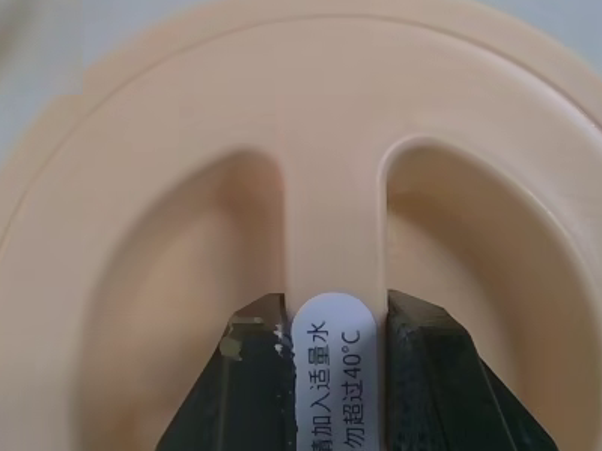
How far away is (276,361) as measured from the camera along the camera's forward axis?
0.240 ft

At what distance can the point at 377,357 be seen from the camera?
8.8 centimetres

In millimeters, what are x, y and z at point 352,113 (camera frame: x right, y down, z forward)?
(9, -19, 102)

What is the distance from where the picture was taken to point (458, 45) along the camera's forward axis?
0.11 meters

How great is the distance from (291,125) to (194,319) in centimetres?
4.1

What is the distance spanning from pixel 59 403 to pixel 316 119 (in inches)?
2.56

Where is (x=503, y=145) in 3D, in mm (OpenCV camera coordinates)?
(35, -14, 105)

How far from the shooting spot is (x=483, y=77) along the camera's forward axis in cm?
10.8

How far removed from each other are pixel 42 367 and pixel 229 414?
0.156 ft

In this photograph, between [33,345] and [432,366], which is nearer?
[432,366]

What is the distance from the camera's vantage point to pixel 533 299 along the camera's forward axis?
0.11 meters

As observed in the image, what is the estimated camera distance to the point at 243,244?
0.11 metres

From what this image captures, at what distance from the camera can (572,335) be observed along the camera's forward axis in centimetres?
10.2

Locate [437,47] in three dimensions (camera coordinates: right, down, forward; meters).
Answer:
(0.024, -0.032, 0.108)

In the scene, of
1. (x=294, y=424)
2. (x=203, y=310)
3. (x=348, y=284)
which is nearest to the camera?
(x=294, y=424)

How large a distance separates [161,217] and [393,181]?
0.139ft

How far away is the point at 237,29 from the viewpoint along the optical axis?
0.11 metres

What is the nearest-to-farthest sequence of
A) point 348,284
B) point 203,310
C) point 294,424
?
point 294,424, point 348,284, point 203,310

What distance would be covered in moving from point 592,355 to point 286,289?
2.08 inches

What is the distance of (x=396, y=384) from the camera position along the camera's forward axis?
0.08 m

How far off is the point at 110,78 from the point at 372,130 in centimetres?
5.0

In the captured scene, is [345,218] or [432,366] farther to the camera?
[345,218]

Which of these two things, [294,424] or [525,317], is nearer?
[294,424]
